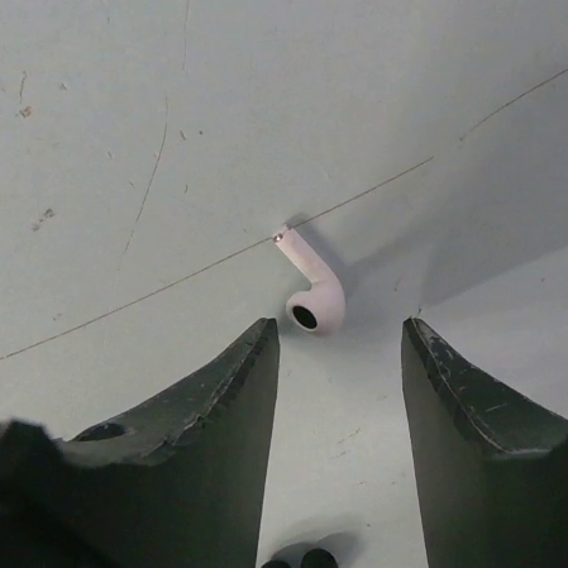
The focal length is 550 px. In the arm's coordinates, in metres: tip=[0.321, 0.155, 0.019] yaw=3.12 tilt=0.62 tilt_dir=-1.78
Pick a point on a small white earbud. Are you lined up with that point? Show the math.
Small white earbud: pixel (315, 305)
Spot straight below the gripper: (337, 326)
Gap right in the image ≈ -0.007 m
Gap up in the image ≈ 0.008 m
Image right, in the arm's axes = (cos(yaw), sin(yaw)) = (cos(3.12), sin(3.12)) = (-1.000, 0.022)
Image up, in the arm's axes = (-sin(yaw), cos(yaw)) = (-0.022, -1.000)
Move = gap right × image right + gap up × image up = -0.007 × (-1.000, 0.022) + 0.008 × (-0.022, -1.000) = (0.007, -0.008) m
Goal = tip + move = (0.321, 0.155) + (0.007, -0.008) = (0.328, 0.147) m
Distance to move = √(0.007² + (-0.008)²) = 0.011 m
Lined up (within 0.02 m)? 0.011 < 0.02, so yes
